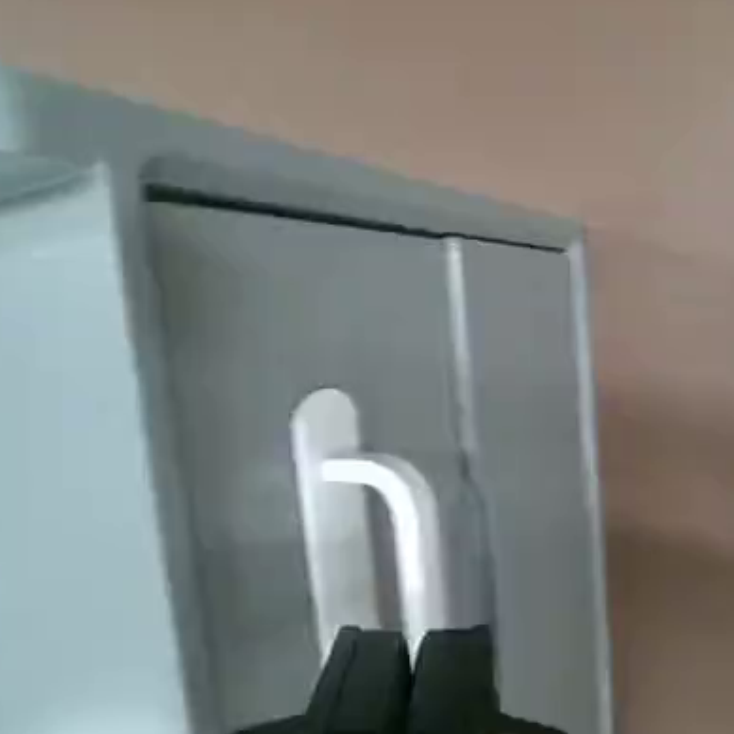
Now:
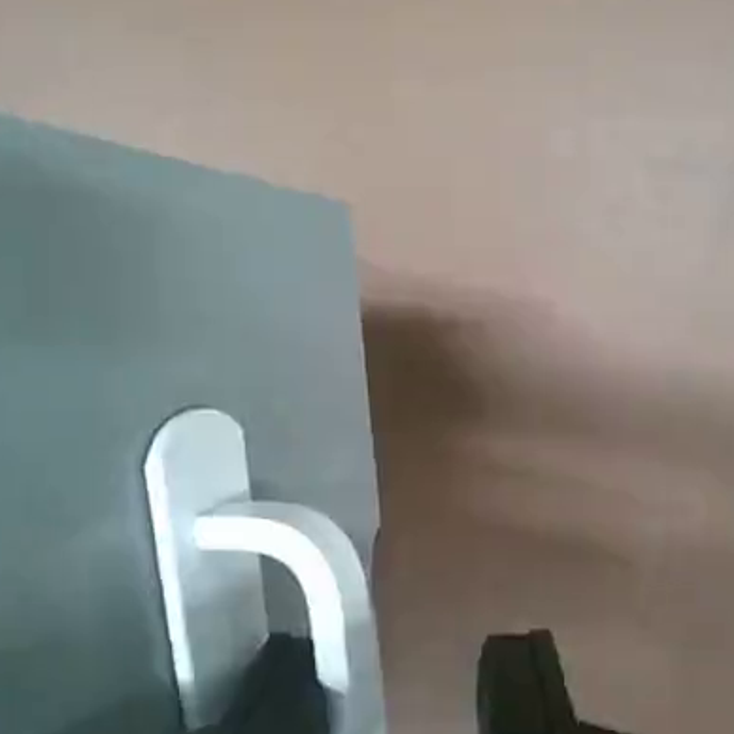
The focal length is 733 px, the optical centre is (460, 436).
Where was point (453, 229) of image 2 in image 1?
out of view
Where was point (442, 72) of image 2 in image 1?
out of view
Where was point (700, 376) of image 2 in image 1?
out of view
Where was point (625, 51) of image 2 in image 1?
out of view
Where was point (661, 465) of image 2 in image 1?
out of view
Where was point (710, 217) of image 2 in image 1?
out of view
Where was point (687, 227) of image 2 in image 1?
out of view
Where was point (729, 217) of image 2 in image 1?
out of view
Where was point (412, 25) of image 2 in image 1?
out of view
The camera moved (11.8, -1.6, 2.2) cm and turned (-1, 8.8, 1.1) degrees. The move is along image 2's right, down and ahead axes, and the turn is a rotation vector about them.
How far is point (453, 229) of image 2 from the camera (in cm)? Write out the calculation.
In image 1: out of view, so can't triangulate
Depth ≈ 38.1 cm
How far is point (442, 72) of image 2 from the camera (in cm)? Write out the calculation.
In image 1: out of view, so can't triangulate
Depth ≈ 36.7 cm
